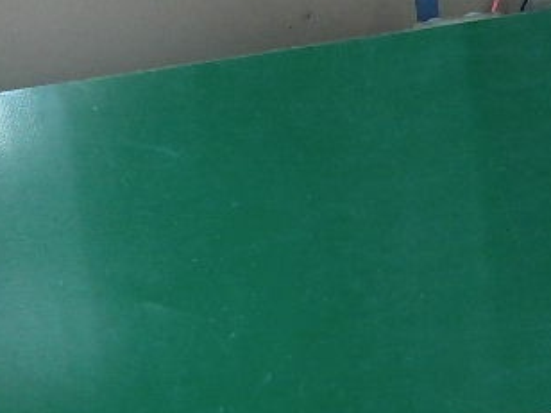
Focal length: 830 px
The estimated depth of point (95, 324) from the camera is 0.321 metres.
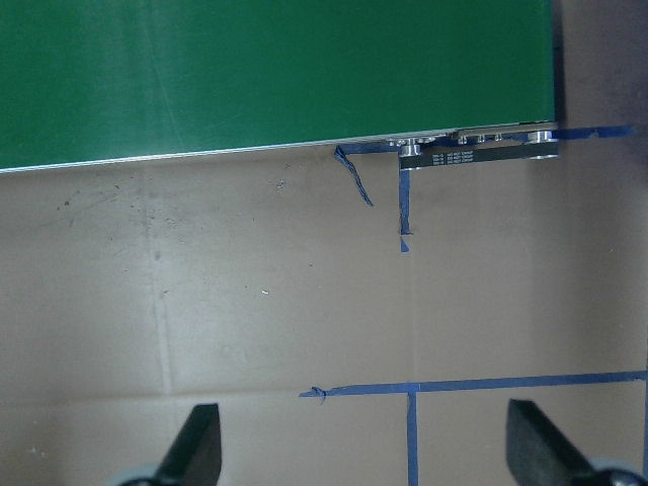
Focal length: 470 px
The estimated depth of point (462, 165) from the camera is 0.446 metres.
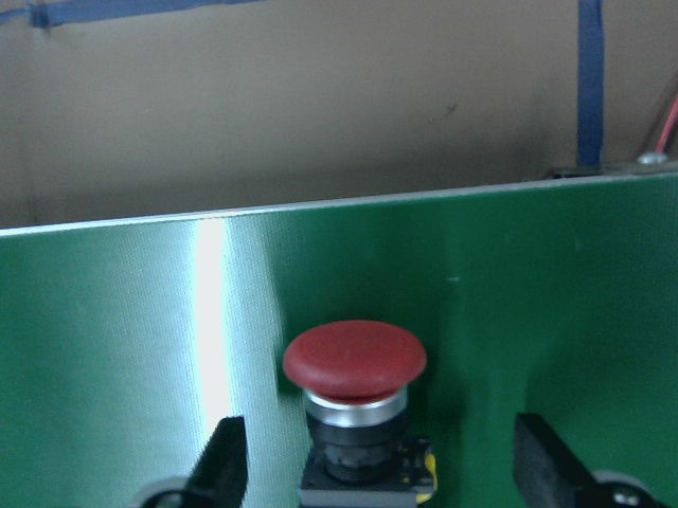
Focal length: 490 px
The estimated depth of point (268, 326) from the camera is 0.160 metres.
